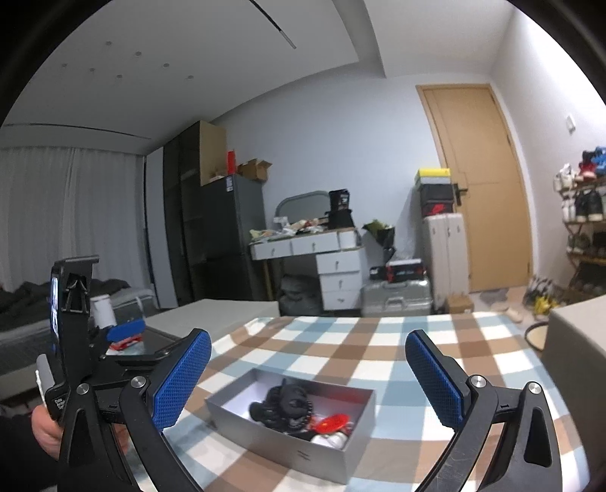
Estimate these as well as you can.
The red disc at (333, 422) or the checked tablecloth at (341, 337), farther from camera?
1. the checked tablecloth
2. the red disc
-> 1.
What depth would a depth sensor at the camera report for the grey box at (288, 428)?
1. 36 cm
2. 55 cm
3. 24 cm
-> 3.
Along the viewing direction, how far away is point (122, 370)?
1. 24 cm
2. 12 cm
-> 2.
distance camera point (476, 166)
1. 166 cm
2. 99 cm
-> 1.
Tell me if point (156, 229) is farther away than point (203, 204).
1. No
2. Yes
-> 2.
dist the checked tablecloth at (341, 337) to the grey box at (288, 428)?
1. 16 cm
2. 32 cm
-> 2.
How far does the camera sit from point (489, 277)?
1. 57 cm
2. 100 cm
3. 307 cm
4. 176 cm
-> 4.
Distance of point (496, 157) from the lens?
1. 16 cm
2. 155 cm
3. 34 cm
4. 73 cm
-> 2.
